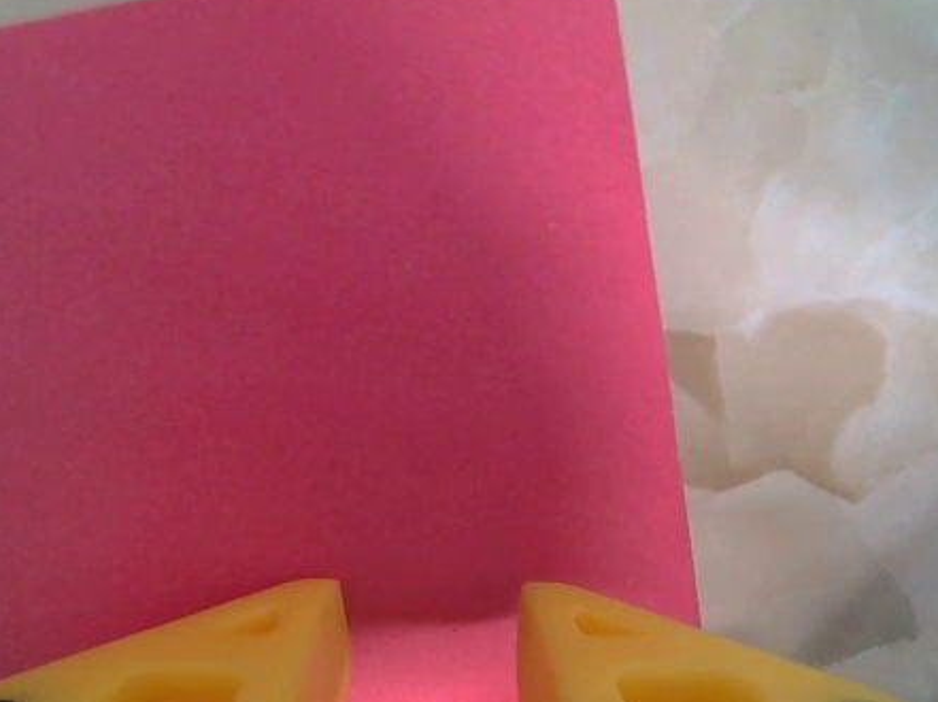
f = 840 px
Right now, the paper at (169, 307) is 0.045m from the gripper tips.
